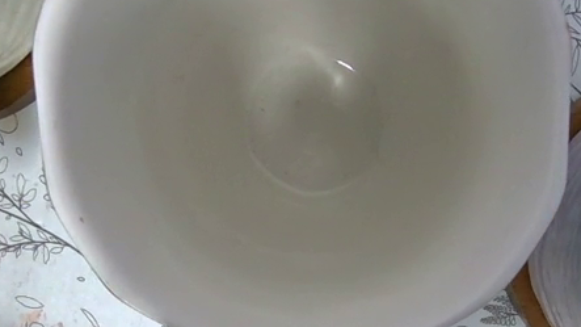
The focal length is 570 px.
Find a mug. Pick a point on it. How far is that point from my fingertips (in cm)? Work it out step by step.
Where the fingertips would meet: pixel (305, 309), depth ≈ 14.9 cm
Mug: pixel (304, 67), depth ≈ 11.7 cm
Ahead = object depth − fingertip depth = 11.7 − 14.9 = -3.2 cm
Right of the fingertips ≈ 0.0 cm
Down from the fingertips ≈ -5.4 cm
Straight-line distance = √(ahead² + right² + down²) = √((-3.2)² + 0.0² + (-5.4)²) = 6.3 cm
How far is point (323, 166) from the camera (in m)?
0.121
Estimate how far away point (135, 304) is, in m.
0.090
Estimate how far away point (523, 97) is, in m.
0.085
